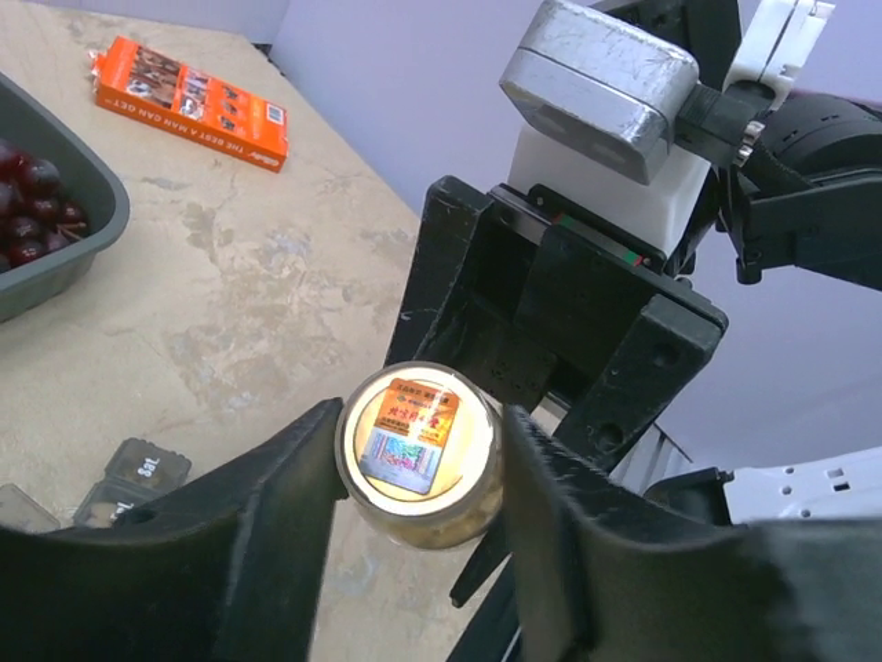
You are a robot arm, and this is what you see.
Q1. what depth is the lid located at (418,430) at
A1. Around 13.0cm

